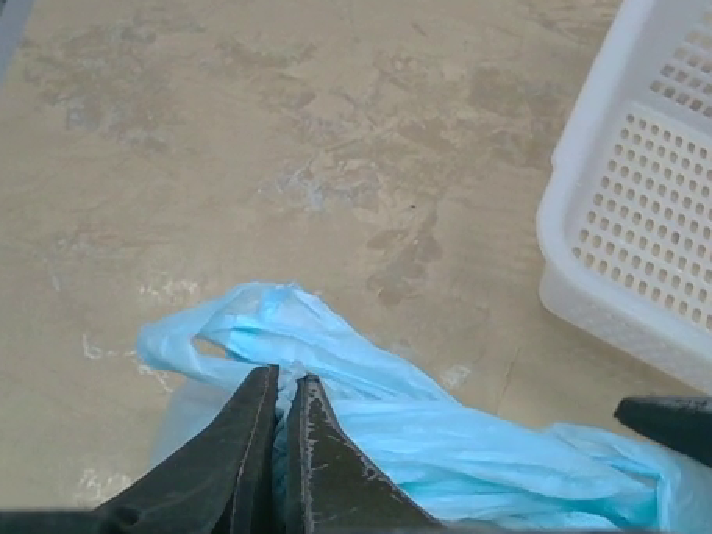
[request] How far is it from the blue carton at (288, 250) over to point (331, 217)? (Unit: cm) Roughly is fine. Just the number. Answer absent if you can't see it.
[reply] absent
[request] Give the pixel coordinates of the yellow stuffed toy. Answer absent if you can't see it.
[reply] absent
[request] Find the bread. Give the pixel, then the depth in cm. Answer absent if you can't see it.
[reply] absent
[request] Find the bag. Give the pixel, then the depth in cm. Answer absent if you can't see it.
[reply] (462, 434), 16 cm
